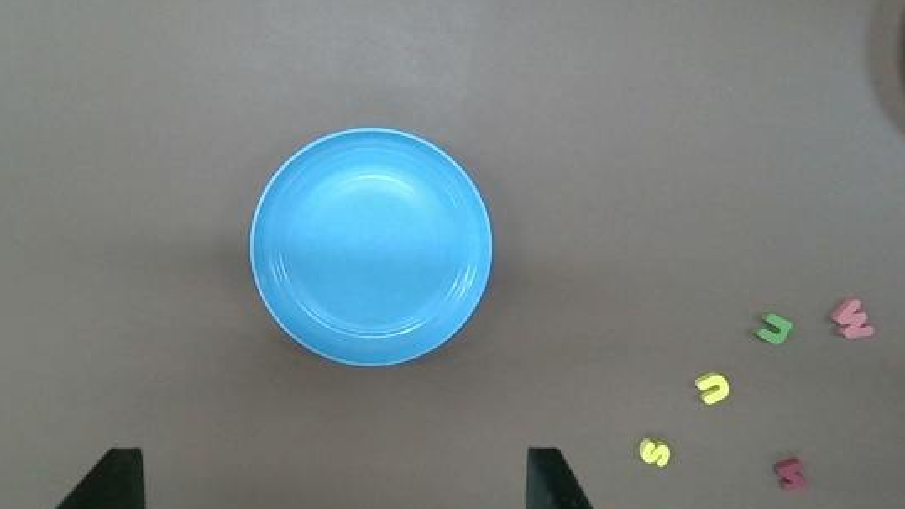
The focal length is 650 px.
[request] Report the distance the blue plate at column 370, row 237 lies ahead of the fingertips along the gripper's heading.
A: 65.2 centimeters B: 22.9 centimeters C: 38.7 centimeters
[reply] C
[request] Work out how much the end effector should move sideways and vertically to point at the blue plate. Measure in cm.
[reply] right: 0.3 centimeters, up: 1.0 centimeters
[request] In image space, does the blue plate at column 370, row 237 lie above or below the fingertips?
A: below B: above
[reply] B
